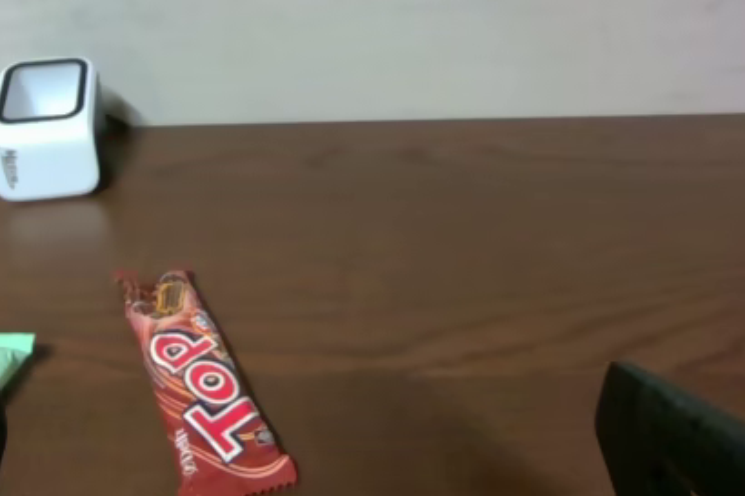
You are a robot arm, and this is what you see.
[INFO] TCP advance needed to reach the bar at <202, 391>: 154 millimetres
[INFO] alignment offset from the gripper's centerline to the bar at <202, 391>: Left by 45 millimetres, down by 132 millimetres
